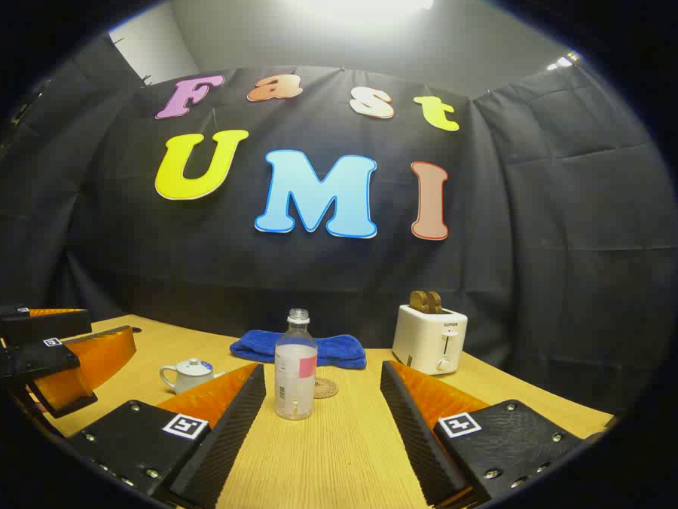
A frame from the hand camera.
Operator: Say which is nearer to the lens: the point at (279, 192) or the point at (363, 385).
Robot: point at (363, 385)
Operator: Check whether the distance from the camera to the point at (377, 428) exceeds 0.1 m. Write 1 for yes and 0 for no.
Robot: 1
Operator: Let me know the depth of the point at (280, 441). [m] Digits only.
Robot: 0.199
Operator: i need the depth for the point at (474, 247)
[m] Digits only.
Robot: 0.718
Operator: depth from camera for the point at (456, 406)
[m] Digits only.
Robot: 0.080
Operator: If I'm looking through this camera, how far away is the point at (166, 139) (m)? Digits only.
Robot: 0.614
